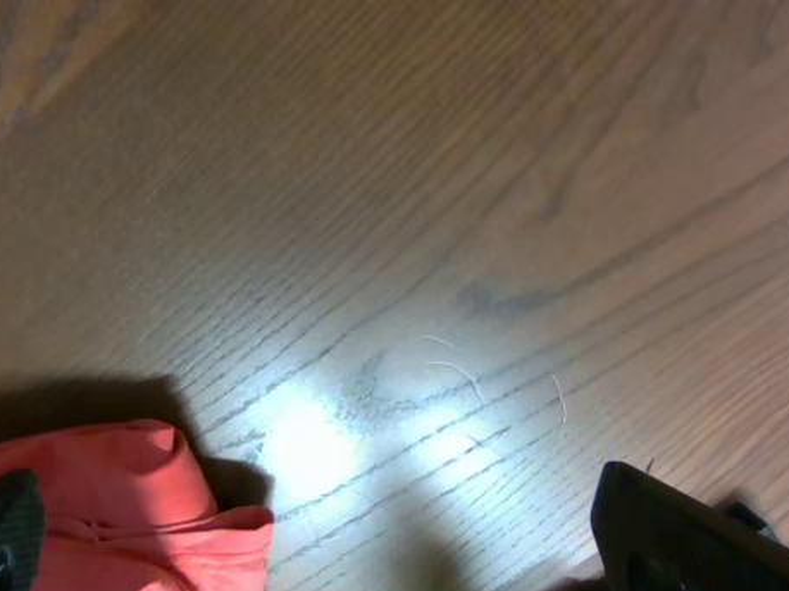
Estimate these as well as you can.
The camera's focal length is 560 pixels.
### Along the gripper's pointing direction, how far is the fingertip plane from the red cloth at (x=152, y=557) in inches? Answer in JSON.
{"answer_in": 5}

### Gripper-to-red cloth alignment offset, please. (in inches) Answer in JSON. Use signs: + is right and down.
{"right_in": -3, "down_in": 6}

